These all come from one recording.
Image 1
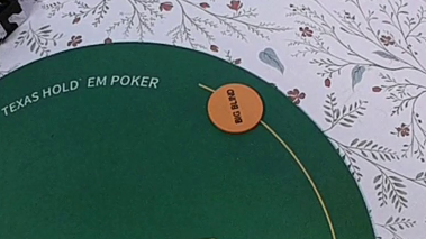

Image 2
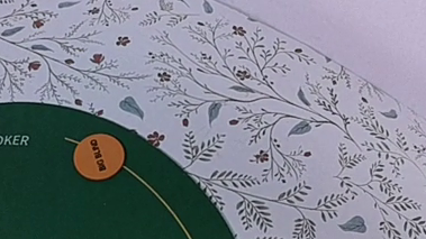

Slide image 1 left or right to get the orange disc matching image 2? left
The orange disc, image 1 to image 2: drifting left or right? left
